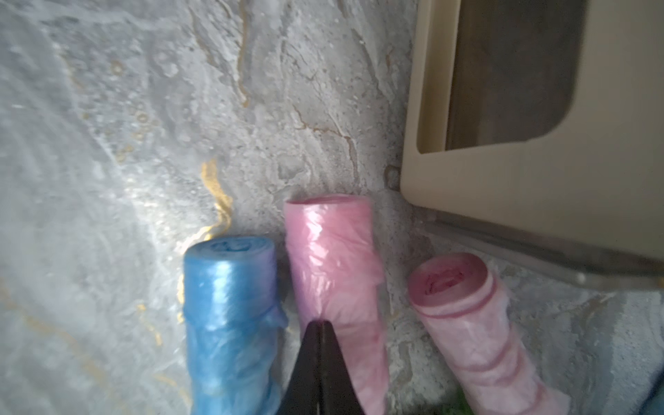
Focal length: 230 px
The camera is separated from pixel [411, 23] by twelve centimetres.
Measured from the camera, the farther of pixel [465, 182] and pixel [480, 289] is pixel [480, 289].
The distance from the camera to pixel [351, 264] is ten centimetres.
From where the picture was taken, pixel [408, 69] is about twelve centimetres away.
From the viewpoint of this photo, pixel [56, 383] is ten centimetres away.
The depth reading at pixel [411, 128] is eleven centimetres.
